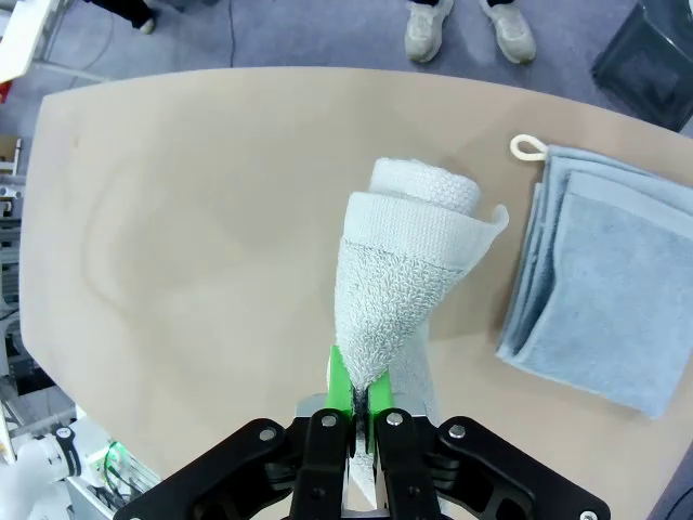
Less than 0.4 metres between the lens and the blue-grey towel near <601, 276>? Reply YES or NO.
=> YES
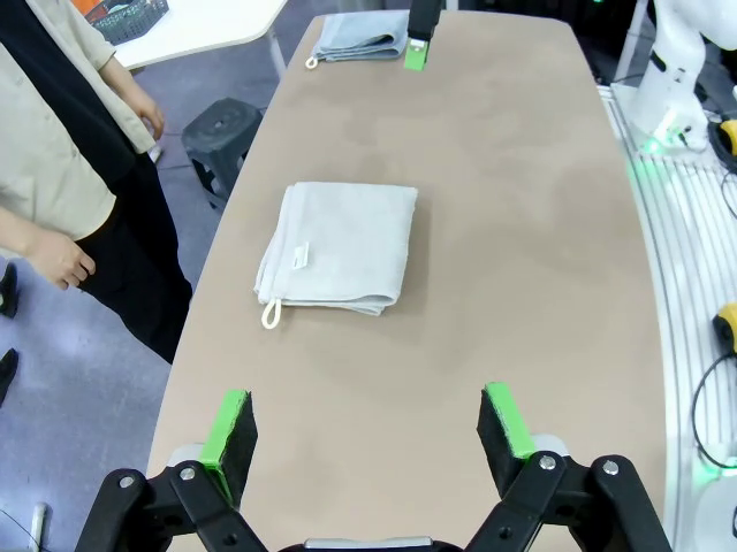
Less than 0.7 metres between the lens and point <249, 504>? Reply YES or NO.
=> YES
